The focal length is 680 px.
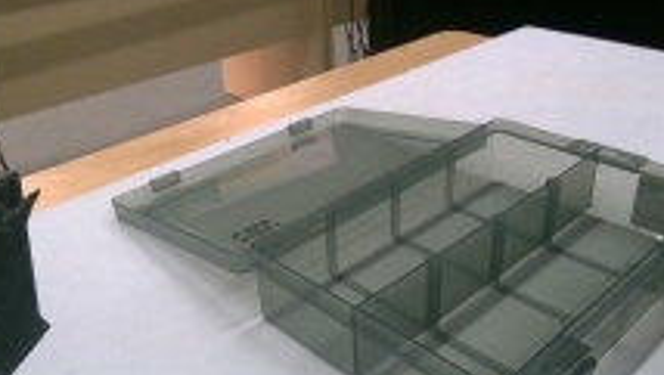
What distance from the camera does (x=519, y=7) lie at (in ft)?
3.897

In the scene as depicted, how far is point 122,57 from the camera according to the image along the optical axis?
5.403 ft

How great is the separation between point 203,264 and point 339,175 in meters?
0.123

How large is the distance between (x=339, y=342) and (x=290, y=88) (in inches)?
16.33

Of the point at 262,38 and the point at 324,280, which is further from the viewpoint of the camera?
the point at 262,38

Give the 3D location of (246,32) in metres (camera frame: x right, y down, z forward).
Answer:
(-0.237, -0.426, 1.836)

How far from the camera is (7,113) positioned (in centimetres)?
152.5

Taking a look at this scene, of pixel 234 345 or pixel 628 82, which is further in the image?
pixel 628 82

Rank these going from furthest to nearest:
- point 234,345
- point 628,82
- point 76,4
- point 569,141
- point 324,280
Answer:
1. point 76,4
2. point 628,82
3. point 569,141
4. point 324,280
5. point 234,345

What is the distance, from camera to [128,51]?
1.648m

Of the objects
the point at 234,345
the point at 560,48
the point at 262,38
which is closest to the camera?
the point at 234,345

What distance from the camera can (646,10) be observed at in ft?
3.265

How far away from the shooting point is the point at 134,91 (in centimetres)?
243.5

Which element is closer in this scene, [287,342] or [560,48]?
[287,342]

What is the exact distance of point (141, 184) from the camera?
0.451 m

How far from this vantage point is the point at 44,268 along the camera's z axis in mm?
368

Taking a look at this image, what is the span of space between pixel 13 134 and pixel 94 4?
0.788 m

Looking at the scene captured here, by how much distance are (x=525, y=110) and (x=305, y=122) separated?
17.8cm

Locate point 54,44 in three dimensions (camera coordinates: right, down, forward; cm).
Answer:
(-64.9, -33.3, 153.1)

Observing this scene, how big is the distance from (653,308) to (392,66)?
44.5cm

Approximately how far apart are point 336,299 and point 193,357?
0.080 meters

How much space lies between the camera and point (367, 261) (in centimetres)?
36.1

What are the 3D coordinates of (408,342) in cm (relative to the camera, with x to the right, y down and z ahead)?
(2.7, 5.6, 24.5)
